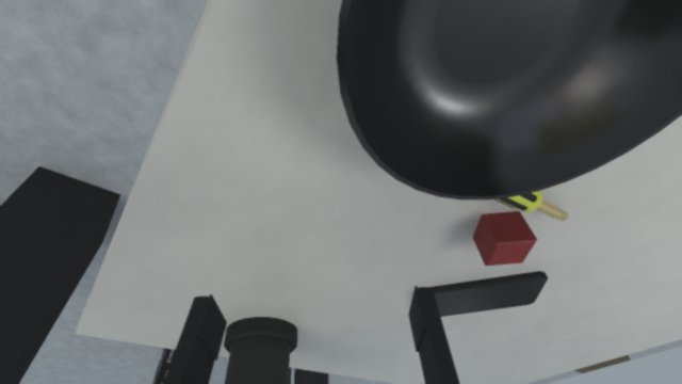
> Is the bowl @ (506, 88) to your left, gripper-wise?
Nope
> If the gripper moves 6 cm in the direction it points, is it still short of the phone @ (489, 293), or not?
Yep
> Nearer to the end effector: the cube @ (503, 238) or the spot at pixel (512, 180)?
The spot at pixel (512, 180) — that one's closer.
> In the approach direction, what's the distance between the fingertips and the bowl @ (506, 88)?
Close to 10.7 cm.
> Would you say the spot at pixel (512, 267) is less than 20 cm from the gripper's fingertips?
Nope
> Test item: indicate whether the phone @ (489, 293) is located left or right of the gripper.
Right, that's it.
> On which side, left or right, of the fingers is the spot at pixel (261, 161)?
Should be left.
